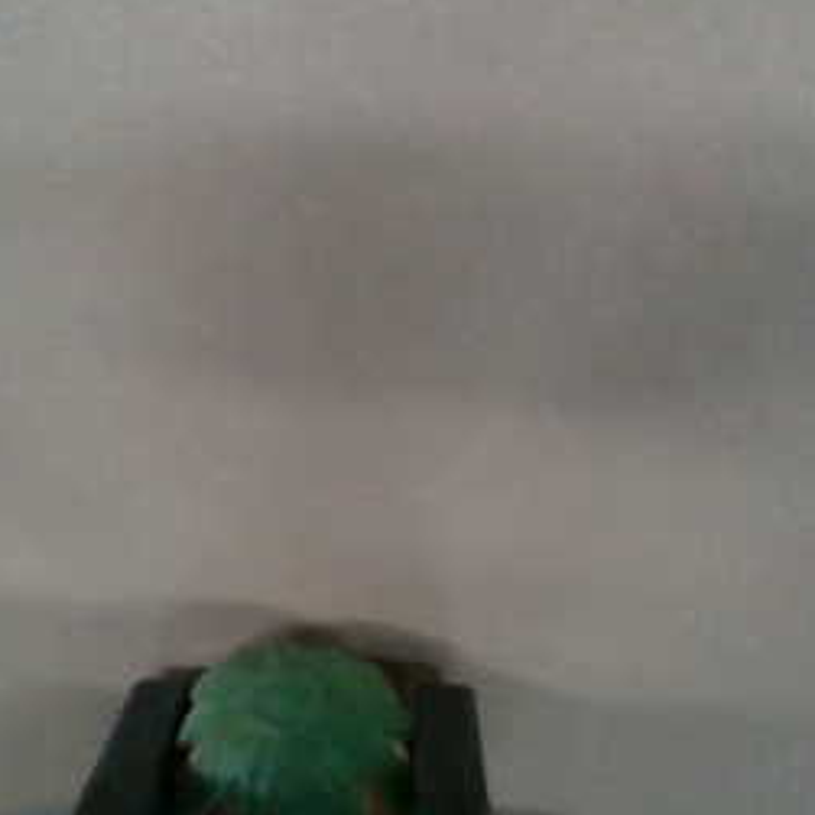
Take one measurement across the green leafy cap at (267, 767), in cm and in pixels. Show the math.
Real size ≈ 2.4 cm
Opposite edges: (186, 767), (407, 767)
Size in the image = 407 - 186 = 221 px
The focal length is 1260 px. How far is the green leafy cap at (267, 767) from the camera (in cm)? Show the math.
Depth = focal length × real size / size in the image = 1260 × 2.4 / 221 = 13.7 cm
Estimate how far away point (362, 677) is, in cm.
14.6
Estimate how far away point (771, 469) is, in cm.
15.1
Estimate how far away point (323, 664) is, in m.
0.147
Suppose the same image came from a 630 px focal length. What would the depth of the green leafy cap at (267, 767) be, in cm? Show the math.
Depth = focal length × real size / size in the image = 630 × 2.4 / 221 = 6.8 cm
